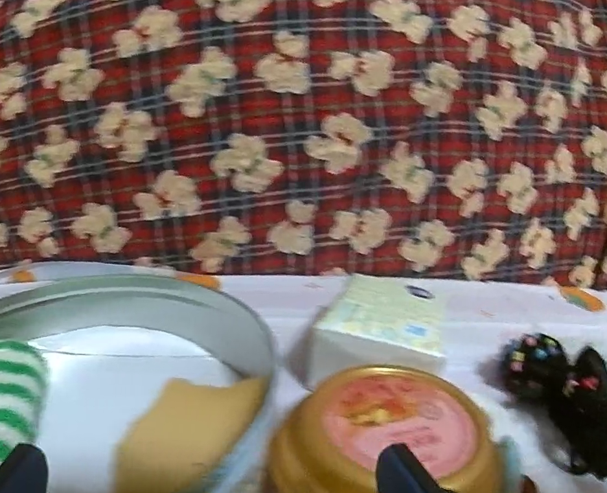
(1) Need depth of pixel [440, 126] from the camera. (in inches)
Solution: 18.7 in
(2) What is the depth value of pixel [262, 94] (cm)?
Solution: 43.4 cm
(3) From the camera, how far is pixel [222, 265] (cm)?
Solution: 50.6 cm
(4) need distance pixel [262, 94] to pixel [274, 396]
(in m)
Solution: 0.362 m
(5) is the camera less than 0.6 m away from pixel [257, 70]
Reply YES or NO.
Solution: YES
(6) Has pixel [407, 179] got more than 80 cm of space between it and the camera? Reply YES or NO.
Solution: NO
